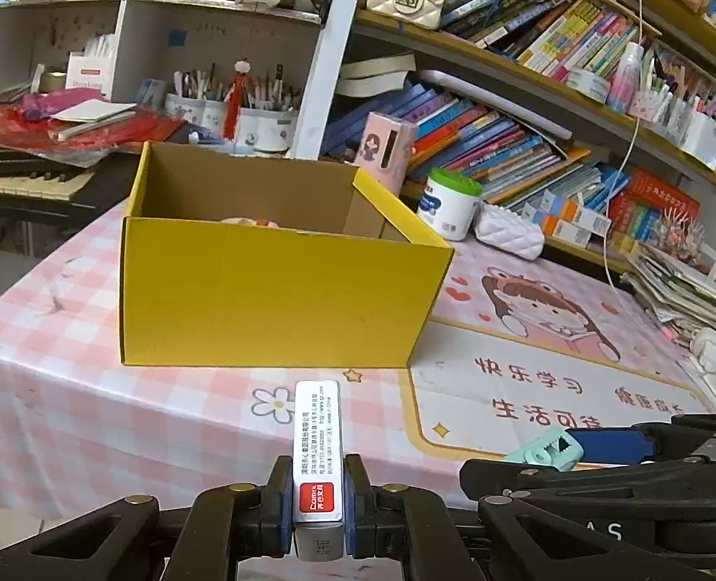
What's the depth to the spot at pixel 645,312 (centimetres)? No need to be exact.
The depth is 83 centimetres.
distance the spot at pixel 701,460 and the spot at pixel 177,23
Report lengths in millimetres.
1195 millimetres or so.
